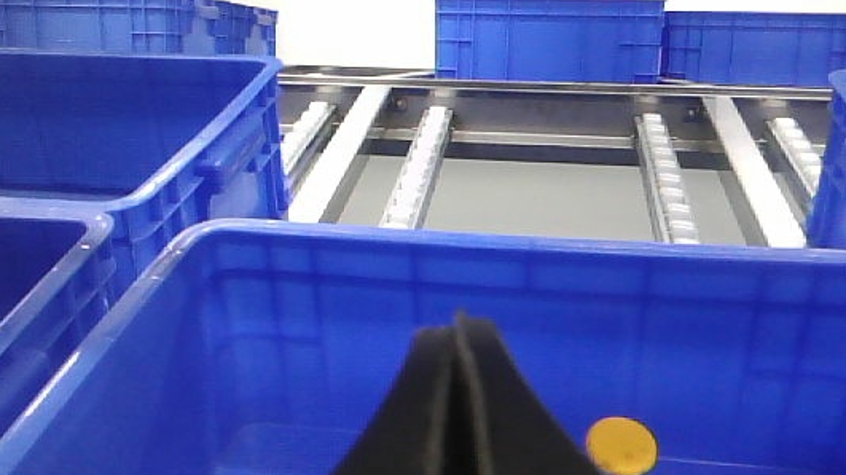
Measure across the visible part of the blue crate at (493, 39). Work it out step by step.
True size: about 41.2 cm
Opposite edges: (436, 38), (659, 41)
Size in pixels = sqrt((659 - 436)^2 + (41 - 38)^2) = 223 px
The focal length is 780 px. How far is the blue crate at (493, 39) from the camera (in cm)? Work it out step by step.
Depth = focal length * true size / size in pixels = 780 * 41.2 / 223 = 144.1 cm
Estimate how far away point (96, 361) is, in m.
0.380
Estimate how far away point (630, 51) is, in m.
1.453
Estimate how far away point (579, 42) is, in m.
1.462
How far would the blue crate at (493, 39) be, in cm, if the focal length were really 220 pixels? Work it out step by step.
Depth = focal length * true size / size in pixels = 220 * 41.2 / 223 = 40.6 cm
